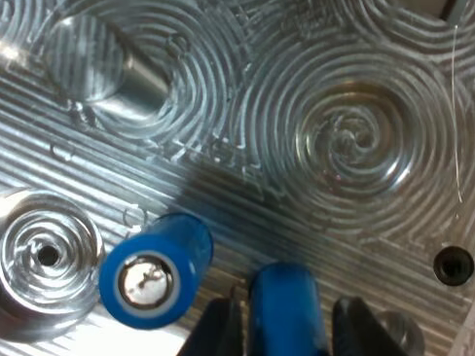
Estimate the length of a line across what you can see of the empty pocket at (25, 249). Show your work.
True size ≈ 4.1 cm
Edge pixels: (15, 342), (33, 188)
Apparent size = √((33 - 15)² + (342 - 188)²) = 155 px
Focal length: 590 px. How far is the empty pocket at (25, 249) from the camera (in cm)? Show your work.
Distance = focal length × true size / apparent size = 590 × 4.1 / 155 = 15.6 cm
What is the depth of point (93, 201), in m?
0.16
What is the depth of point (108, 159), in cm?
15.5
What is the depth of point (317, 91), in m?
0.15
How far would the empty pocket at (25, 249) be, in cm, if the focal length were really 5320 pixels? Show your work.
Distance = focal length × true size / apparent size = 5320 × 4.1 / 155 = 140.7 cm
